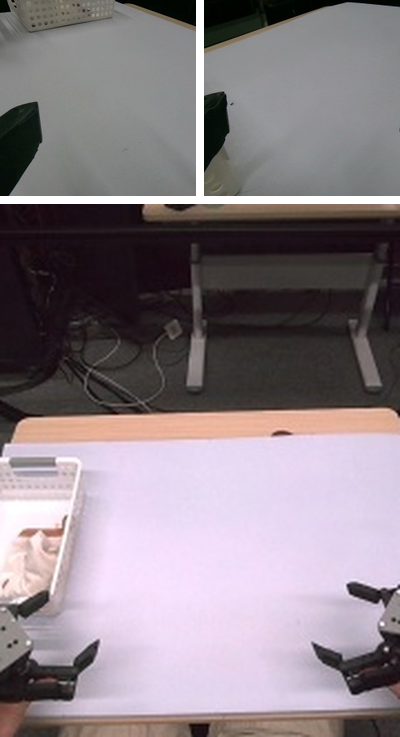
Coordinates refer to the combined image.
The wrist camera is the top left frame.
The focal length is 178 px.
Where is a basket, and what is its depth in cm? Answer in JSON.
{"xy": [64, 12], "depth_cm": 41.7}
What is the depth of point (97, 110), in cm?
22.5
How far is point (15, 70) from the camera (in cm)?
28.4
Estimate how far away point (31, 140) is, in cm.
7.7
